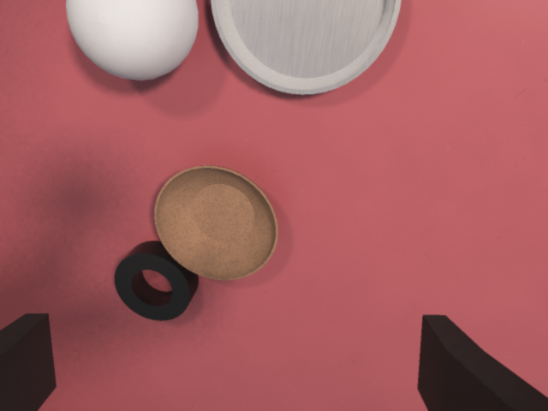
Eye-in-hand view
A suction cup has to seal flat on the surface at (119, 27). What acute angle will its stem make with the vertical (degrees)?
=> 12°
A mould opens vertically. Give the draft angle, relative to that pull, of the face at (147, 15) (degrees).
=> 53°
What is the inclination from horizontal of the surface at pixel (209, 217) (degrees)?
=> 0°
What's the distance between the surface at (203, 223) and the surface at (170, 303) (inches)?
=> 2.7 inches
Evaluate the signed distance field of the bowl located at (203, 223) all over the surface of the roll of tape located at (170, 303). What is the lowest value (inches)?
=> 0.3 inches
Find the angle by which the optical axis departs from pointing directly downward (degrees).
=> 27°
